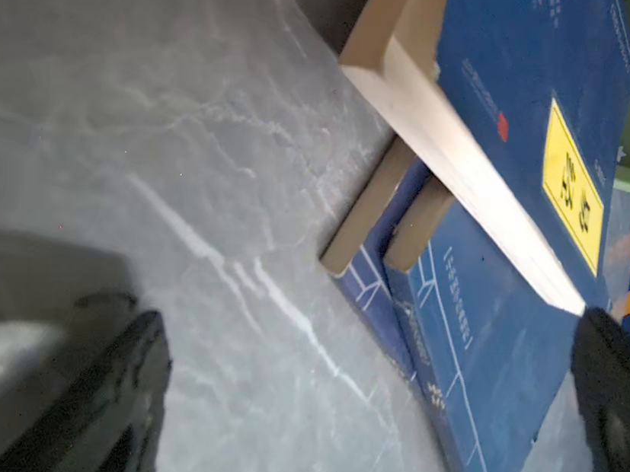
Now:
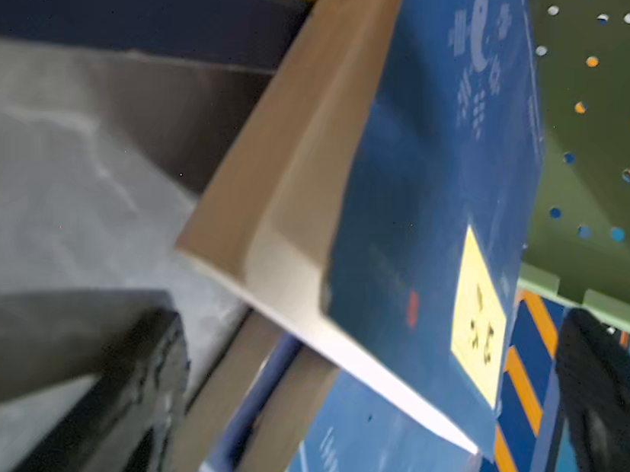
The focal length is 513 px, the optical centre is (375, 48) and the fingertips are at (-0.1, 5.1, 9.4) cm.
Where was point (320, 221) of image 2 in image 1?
[429, 32]
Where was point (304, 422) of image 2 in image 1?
[429, 227]
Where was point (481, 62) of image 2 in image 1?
out of view
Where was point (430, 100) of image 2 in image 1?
out of view
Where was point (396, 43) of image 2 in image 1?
out of view
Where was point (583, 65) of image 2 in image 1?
out of view
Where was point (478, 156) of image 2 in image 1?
[558, 42]
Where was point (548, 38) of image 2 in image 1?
out of view
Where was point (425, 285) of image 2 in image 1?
[513, 118]
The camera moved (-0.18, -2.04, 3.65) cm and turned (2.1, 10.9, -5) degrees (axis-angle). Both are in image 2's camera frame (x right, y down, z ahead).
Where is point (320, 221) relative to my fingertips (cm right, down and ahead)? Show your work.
Match in image 1: (429, 32)
Lens distortion: small
Without the rotation = (429, 32) rotated by (-2.1, -10.9, 5) degrees = (332, 51)
Disparity in y = 51 - 221 = -170 px
Pixels from centre = 51 - 48 = 3 px
Depth = (focal length * move down - pixels from centre * move ahead) / disparity = (513 * (-2.04) - 3 * 3.65) / (-170) = (-1046.52 - 10.95) / (-170) = -1057.47 / (-170) = 6.2 cm
Right of the camera = (x - centre x) * depth / focal length = (320 - 375) * 6.2 / 513 = -0.7 cm
Down from the camera = (y - centre y) * depth / focal length = (221 - 48) * 6.2 / 513 = 2.1 cm
From the fingertips = (right, down, depth) - fingertips = (-0.7, 2.1, 6.2) - (-0.1, 5.1, 9.4) = (-0.6, -3.0, -3.2) cm
Is that point where the fingertips would close? no
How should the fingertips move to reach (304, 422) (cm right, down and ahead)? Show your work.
Match in image 1: (429, 227)
Lens distortion: small
Without the rotation = (429, 227) rotated by (-2.1, -10.9, 5) degrees = (314, 248)
Disparity in y = 248 - 422 = -174 px
Pixels from centre = 248 - 48 = 200 px
Depth = (focal length * move down - pixels from centre * move ahead) / disparity = (513 * (-2.04) - 200 * 3.65) / (-174) = (-1046.52 - 730) / (-174) = -1776.52 / (-174) = 10.2 cm
Right of the camera ≈ -1.4 cm
Down from the camera ≈ 7.0 cm
From the fingertips = (right, down, depth) - fingertips = (-1.4, 7.0, 10.2) - (-0.1, 5.1, 9.4) = (-1.3, 1.9, 0.8) cm
Is that point where the fingertips would close? no
